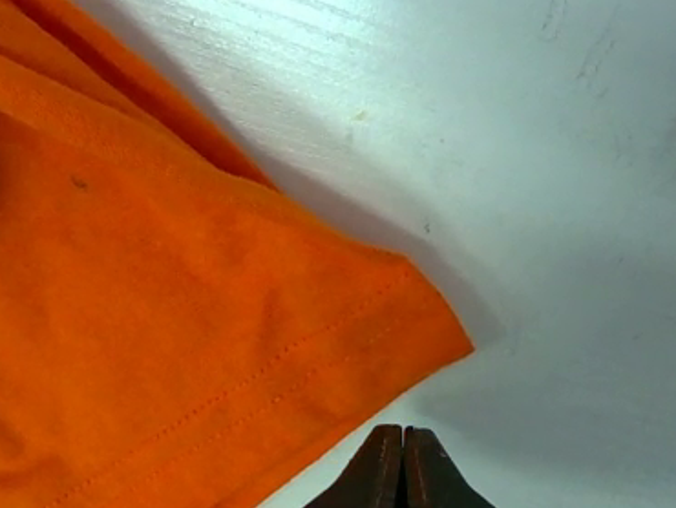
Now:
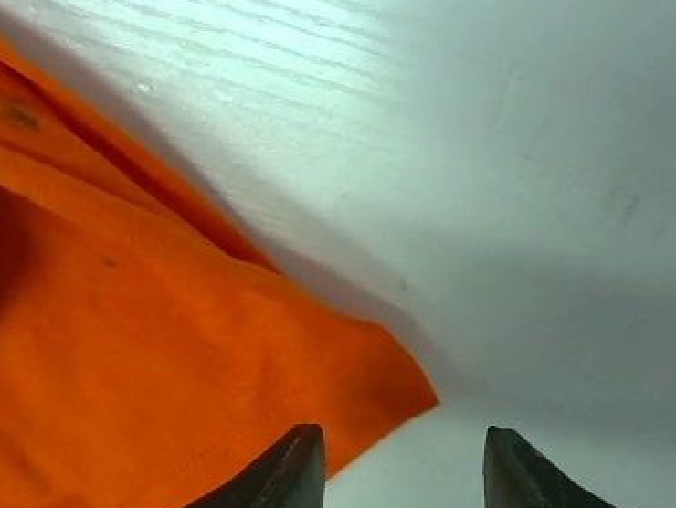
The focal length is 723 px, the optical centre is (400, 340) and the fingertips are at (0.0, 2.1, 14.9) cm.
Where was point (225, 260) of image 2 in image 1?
[215, 175]
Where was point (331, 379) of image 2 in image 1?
[346, 322]
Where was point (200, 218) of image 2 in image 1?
[186, 130]
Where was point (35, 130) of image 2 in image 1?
out of view
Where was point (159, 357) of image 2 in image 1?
[144, 296]
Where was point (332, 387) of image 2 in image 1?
[347, 332]
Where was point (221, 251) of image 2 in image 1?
[210, 163]
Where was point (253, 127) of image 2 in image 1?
[251, 27]
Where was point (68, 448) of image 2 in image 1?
[42, 403]
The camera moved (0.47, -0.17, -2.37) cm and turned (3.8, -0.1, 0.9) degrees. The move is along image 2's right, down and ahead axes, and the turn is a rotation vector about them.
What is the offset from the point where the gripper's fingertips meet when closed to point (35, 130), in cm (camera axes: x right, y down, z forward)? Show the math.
Same point in image 1: out of view, so can't triangulate
Estimated depth ~ 13.4 cm
Right of the camera = (x - centre x) * depth / focal length = (35 - 400) * 13.4 / 723 = -6.8 cm
Down from the camera = (y - centre y) * depth / focal length = (130 - 340) * 13.4 / 723 = -3.9 cm
From the fingertips = (right, down, depth) - fingertips = (-6.8, -3.9, 13.4) - (0.0, 2.1, 14.9) = (-6.8, -6.0, -1.5) cm
Between the fingers? no
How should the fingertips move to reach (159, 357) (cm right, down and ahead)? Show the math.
Same point in image 1: (144, 296)
Lens distortion: small, but there's too little parallax to triangulate reliably
Estimated depth ~ 17.4 cm
Right of the camera = (x - centre x) * depth / focal length = (159 - 400) * 17.4 / 723 = -5.8 cm
Down from the camera = (y - centre y) * depth / focal length = (357 - 340) * 17.4 / 723 = 0.4 cm
From the fingertips = (right, down, depth) - fingertips = (-5.8, 0.4, 17.4) - (0.0, 2.1, 14.9) = (-5.8, -1.7, 2.5) cm
Between the fingers? no
